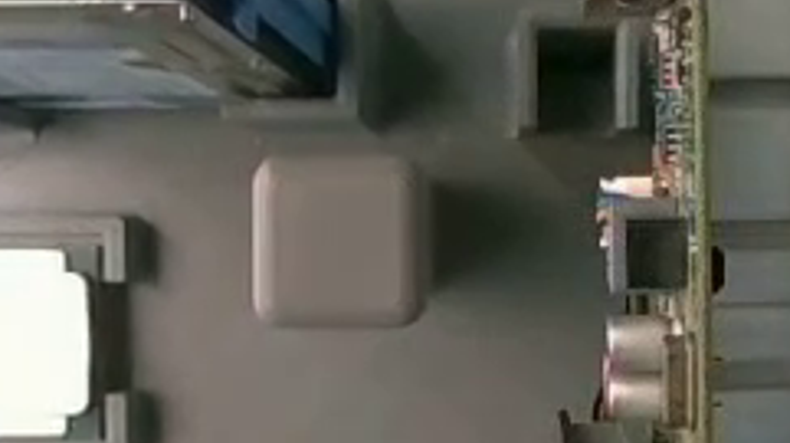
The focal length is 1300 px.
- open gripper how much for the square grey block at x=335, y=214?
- 2.9 cm
